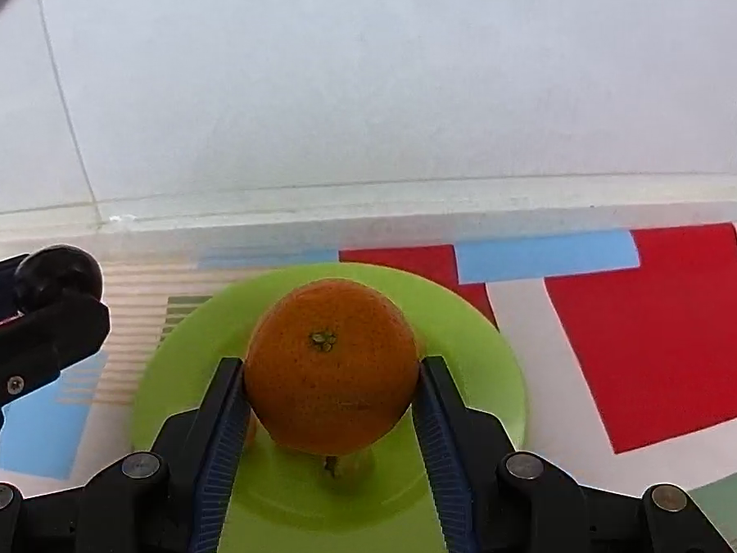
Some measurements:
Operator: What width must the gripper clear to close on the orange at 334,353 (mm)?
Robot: Roughly 41 millimeters.
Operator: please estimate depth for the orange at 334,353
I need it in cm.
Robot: About 10.5 centimeters from the camera.
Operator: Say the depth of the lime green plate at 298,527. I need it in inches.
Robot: Approximately 8.5 inches.
